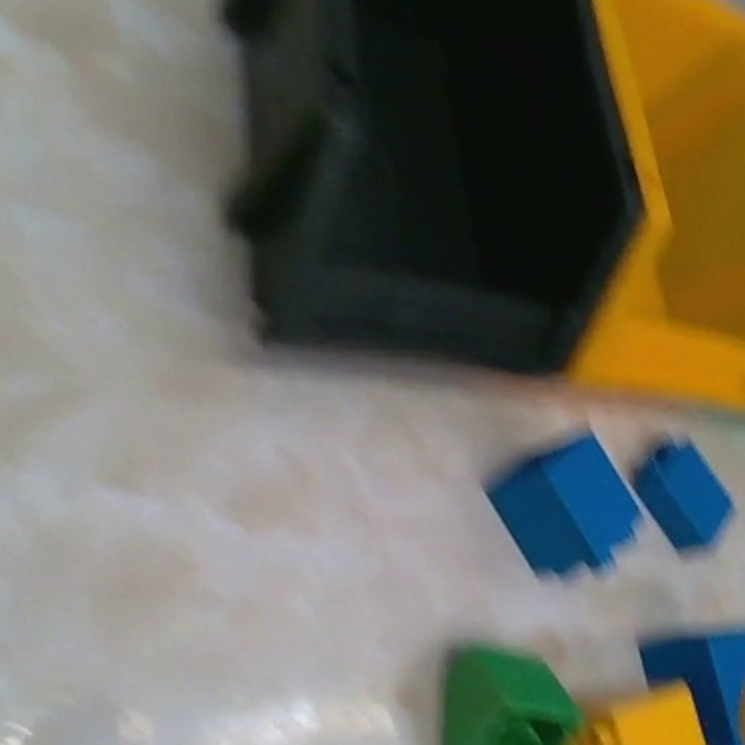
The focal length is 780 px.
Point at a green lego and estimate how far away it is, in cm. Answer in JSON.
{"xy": [512, 714], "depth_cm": 23.4}
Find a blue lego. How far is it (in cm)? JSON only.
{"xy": [565, 504], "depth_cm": 26.2}
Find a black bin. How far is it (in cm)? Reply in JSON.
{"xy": [436, 203], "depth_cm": 32.2}
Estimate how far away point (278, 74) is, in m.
0.253
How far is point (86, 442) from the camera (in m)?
0.219
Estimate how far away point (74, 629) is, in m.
0.201
